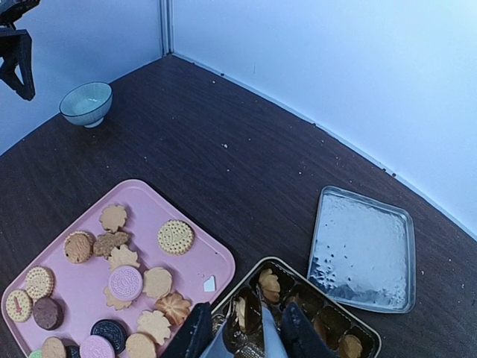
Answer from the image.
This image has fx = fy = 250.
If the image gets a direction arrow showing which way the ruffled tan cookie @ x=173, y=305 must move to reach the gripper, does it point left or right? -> right
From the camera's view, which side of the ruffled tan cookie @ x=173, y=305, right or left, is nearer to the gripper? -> right
